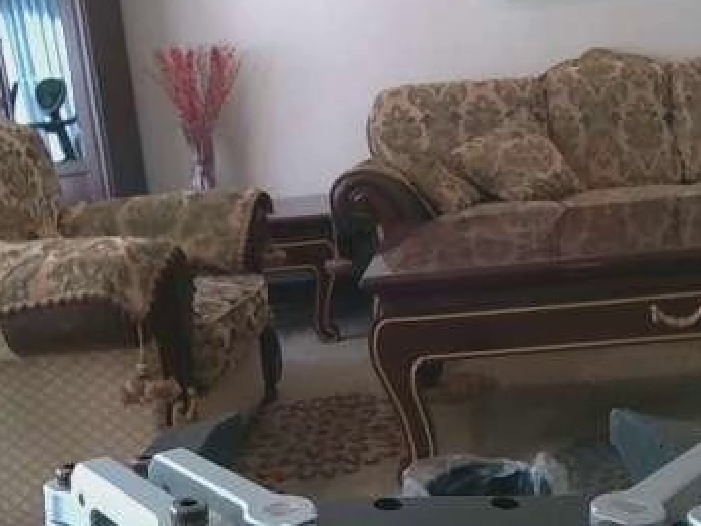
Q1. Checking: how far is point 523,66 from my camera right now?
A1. 356.2 cm

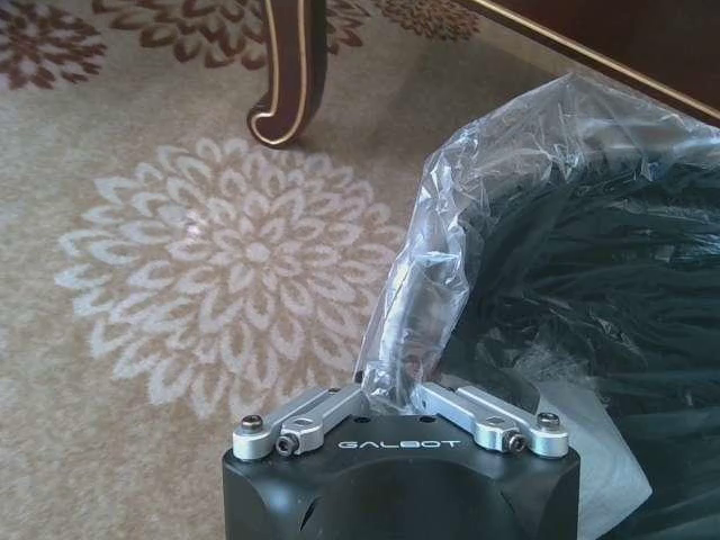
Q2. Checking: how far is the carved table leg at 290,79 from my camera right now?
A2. 58.5 cm

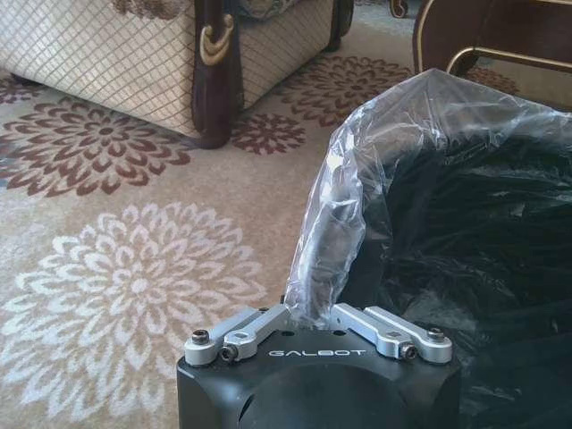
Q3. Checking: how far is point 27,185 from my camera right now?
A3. 81.5 cm

